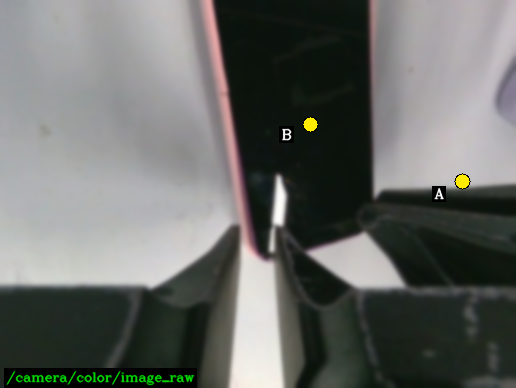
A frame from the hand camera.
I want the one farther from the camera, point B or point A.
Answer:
point A
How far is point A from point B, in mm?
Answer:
approx. 139 millimetres
